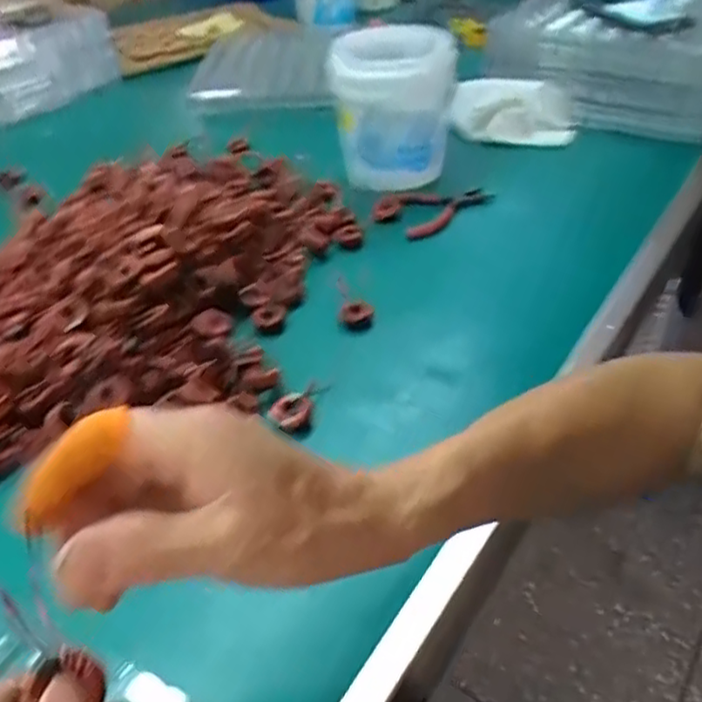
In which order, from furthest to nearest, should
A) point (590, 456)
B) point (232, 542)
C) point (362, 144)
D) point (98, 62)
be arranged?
point (98, 62)
point (362, 144)
point (590, 456)
point (232, 542)

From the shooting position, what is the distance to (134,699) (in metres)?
0.315

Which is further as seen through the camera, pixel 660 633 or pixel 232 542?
pixel 660 633

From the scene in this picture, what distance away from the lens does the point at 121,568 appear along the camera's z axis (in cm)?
22.2

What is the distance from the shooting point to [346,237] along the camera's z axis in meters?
0.639

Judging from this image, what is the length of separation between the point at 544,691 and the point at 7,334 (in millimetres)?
919

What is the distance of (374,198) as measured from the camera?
2.313 ft

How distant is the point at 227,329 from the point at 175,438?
25.8 cm

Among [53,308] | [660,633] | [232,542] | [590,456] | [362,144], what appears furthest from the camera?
[660,633]

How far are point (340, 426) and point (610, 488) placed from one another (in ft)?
0.601

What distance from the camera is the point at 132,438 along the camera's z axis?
24.4 centimetres

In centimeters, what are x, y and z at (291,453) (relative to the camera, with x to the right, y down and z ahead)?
(-2.2, 3.8, 24.9)

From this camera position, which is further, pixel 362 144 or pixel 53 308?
pixel 362 144

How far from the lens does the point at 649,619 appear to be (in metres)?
1.098

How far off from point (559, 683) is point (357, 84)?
90.0cm

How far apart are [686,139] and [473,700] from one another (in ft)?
2.706

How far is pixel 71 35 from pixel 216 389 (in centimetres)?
75.1

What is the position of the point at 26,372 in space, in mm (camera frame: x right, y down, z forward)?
(-217, 14, 451)

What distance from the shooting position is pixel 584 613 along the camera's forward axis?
110.0 cm

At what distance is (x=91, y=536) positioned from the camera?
22.0 centimetres

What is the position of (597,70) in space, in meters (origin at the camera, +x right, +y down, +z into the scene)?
(0.271, -0.307, 0.740)

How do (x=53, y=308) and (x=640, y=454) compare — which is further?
(x=53, y=308)

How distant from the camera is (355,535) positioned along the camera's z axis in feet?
0.842
